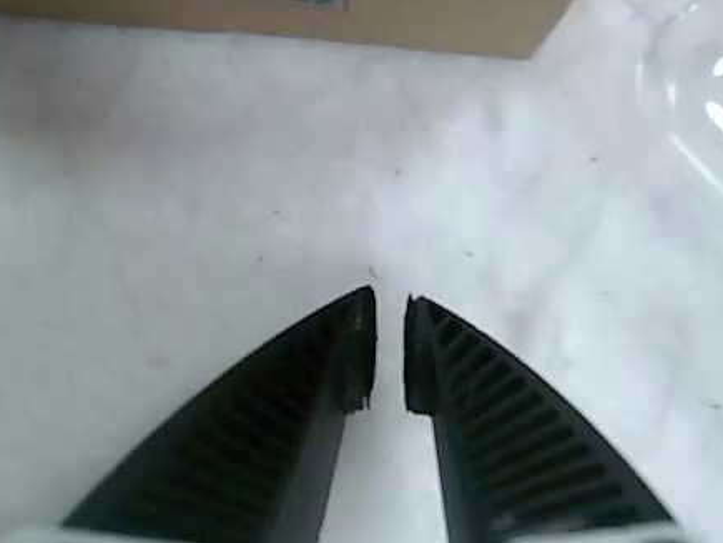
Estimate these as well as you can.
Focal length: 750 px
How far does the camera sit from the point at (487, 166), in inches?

roughly 6.2 inches

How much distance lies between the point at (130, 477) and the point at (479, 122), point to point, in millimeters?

roughly 100 millimeters

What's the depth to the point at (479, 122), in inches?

roughly 6.3 inches

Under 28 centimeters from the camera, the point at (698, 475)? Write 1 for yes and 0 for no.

1

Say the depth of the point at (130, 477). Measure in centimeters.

roughly 9.6 centimeters

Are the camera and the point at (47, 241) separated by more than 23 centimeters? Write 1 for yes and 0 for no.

0

